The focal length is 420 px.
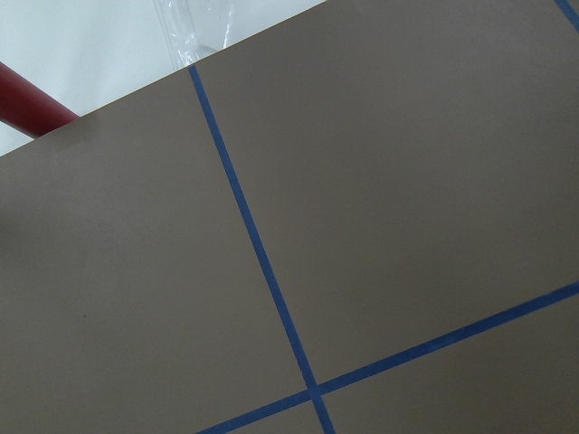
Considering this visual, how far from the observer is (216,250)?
1.477 ft

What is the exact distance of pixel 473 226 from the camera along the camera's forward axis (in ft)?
1.332

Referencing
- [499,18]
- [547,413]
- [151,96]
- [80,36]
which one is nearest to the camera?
[547,413]

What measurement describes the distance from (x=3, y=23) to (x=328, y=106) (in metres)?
0.610

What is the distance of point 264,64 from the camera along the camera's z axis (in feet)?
1.612

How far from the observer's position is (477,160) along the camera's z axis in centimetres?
42.0

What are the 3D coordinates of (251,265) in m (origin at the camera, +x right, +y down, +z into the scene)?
(-0.041, 0.048, 0.439)

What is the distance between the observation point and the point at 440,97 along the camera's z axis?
0.442 meters

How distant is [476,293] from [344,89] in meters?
0.251

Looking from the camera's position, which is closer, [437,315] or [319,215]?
[437,315]

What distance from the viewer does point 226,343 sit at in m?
0.425

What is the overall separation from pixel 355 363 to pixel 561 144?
29.1 cm

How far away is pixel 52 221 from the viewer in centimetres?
49.7

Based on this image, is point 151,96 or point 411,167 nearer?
point 411,167

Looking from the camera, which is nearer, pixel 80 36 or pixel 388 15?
pixel 388 15

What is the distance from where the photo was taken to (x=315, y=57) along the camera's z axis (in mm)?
481

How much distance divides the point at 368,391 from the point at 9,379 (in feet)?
1.275

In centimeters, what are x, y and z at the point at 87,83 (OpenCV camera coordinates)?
(-30.5, -20.5, 63.3)

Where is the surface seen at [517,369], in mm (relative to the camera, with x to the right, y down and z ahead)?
(201, 133, 371)

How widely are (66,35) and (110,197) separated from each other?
352mm

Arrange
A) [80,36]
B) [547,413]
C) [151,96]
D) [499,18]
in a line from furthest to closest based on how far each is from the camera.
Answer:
[80,36] > [151,96] > [499,18] > [547,413]

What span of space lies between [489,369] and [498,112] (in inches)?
9.86

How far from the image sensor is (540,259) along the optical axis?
0.388m
